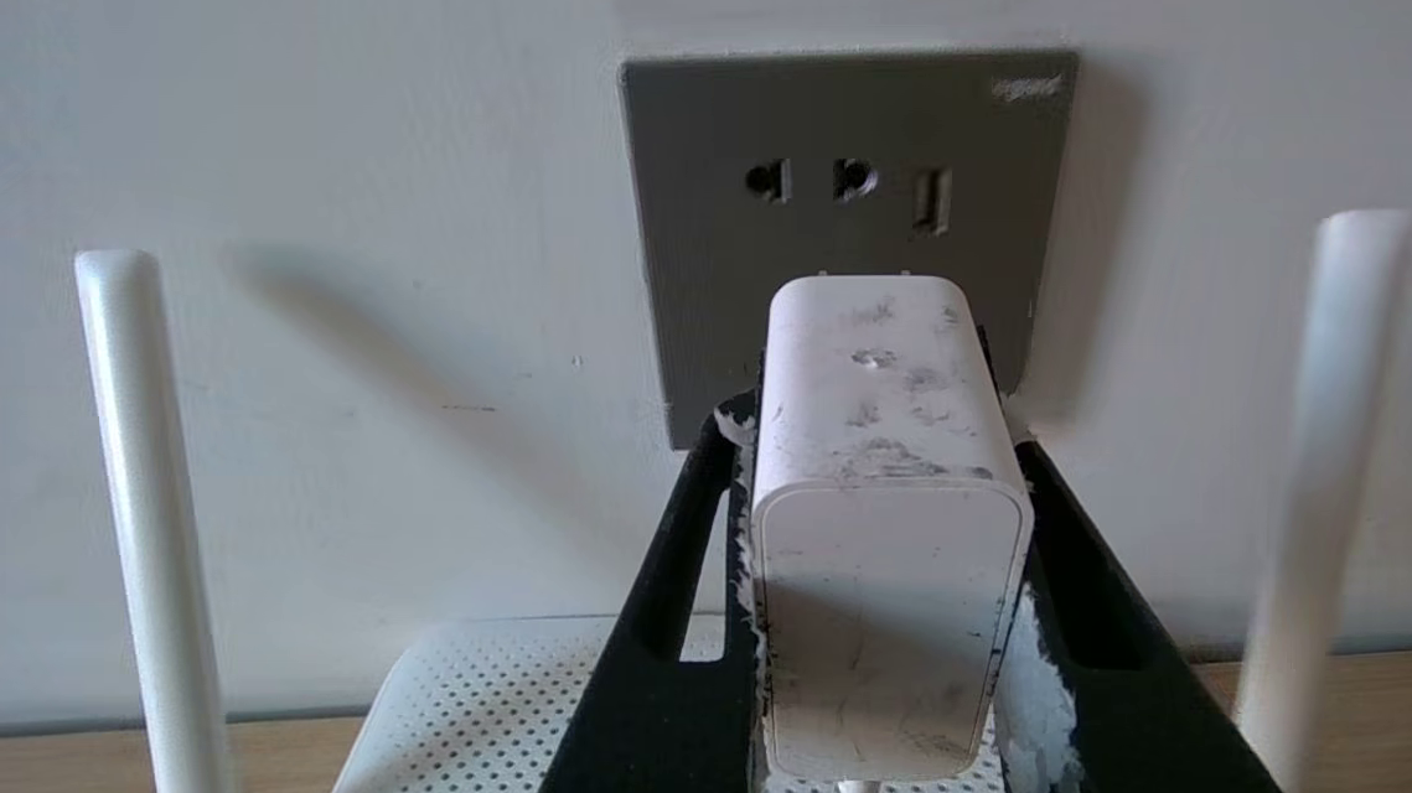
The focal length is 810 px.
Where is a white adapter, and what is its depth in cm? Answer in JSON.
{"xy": [886, 496], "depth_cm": 8.6}
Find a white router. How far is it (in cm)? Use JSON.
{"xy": [459, 745], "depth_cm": 21.0}
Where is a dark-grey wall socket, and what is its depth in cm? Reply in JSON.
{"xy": [851, 186], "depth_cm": 16.2}
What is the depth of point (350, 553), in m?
0.228
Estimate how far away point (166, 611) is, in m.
0.170
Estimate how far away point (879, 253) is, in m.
0.171
